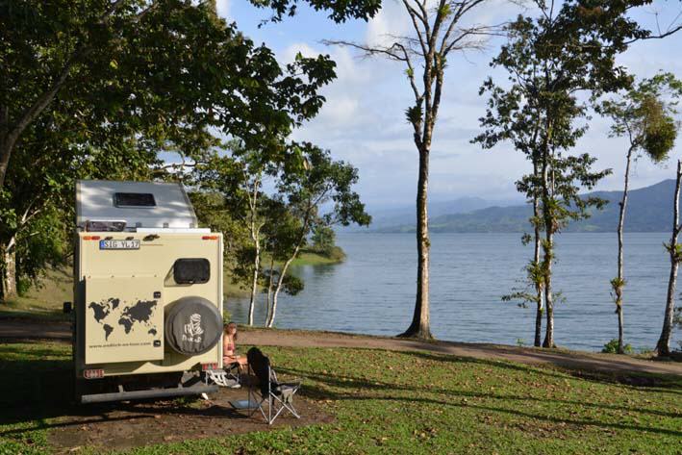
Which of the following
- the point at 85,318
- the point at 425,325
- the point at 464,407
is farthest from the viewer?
the point at 425,325

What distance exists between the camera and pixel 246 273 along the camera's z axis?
34.4 metres

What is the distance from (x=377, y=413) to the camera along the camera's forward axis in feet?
33.1

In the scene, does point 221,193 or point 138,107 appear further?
point 221,193

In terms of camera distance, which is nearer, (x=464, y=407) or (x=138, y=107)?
(x=464, y=407)

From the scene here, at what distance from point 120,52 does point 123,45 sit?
76 centimetres

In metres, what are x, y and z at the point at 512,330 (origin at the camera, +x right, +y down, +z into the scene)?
(12.06, 7.25, 46.03)

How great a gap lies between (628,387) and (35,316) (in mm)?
17496

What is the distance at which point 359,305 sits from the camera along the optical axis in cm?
6031

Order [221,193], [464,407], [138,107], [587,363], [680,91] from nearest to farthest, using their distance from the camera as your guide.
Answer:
[464,407] → [138,107] → [587,363] → [680,91] → [221,193]

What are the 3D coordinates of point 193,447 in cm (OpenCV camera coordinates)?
(-182, 273, 809)

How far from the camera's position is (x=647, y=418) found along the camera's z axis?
11242 millimetres

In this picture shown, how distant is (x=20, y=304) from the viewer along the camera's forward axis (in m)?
27.1

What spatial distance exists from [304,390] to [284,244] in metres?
22.8

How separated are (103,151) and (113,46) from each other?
24.2 feet

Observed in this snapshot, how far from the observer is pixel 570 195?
28266 millimetres

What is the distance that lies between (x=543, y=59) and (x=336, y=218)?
11.4 m

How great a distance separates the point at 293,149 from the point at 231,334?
355 centimetres

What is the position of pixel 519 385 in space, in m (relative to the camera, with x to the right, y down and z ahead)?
(3.77, 3.32, 13.76)

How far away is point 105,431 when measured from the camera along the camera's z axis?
8664 mm

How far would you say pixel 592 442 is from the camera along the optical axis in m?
9.23

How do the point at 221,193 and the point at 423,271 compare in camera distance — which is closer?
the point at 423,271

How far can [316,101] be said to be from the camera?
1234 centimetres
